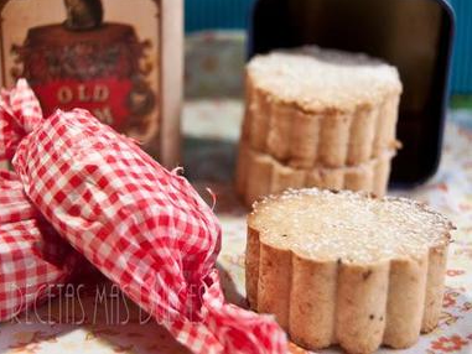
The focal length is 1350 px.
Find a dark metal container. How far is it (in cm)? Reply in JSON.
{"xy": [382, 37], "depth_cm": 46.8}
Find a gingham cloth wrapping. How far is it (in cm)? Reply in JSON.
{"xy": [125, 219], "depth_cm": 34.1}
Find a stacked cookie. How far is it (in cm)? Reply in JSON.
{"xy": [317, 123], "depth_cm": 40.2}
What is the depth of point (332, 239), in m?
0.35
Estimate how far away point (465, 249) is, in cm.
40.3
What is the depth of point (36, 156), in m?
0.36
